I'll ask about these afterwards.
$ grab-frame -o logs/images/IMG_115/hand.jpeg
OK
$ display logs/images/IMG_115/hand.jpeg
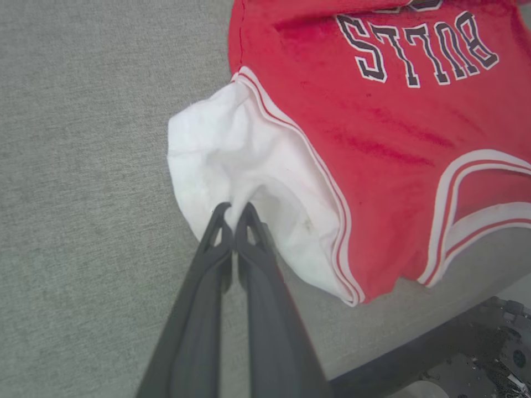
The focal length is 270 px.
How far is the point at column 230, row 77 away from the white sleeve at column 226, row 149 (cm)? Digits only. 6
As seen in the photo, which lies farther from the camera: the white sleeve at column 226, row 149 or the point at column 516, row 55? point at column 516, row 55
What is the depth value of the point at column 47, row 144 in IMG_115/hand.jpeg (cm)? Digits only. 15
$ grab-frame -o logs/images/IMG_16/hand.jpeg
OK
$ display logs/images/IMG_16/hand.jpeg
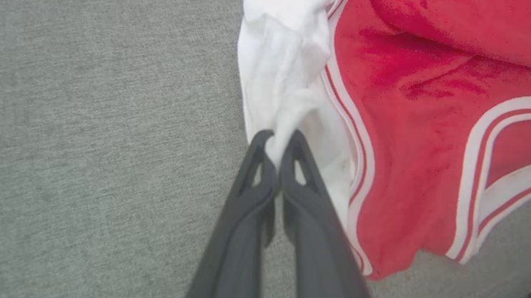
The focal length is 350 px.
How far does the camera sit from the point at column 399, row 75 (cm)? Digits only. 20
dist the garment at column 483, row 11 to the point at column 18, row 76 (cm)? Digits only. 29
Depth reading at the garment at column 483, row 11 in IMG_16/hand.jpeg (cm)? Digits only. 23
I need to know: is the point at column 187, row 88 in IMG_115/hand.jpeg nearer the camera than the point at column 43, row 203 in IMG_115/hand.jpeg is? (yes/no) No.
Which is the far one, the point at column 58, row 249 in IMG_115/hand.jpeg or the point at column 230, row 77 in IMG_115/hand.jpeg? point at column 230, row 77 in IMG_115/hand.jpeg
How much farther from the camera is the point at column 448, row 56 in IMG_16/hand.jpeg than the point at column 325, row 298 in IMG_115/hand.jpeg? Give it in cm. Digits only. 3
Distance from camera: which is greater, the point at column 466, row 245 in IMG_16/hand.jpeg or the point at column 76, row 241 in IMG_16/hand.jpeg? point at column 466, row 245 in IMG_16/hand.jpeg
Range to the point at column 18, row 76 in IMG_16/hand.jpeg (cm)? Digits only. 18
